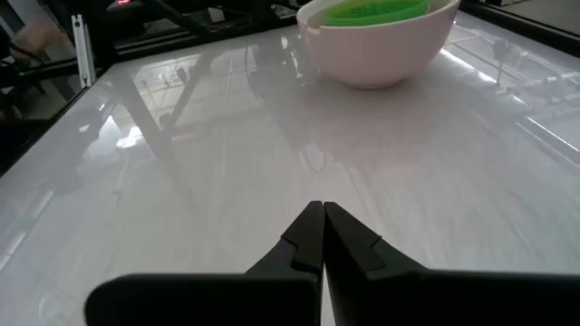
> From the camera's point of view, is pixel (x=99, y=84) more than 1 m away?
No.
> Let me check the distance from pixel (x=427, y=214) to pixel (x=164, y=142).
Roughly 0.285 m.
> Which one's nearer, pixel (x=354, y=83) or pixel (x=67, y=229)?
Pixel (x=67, y=229).
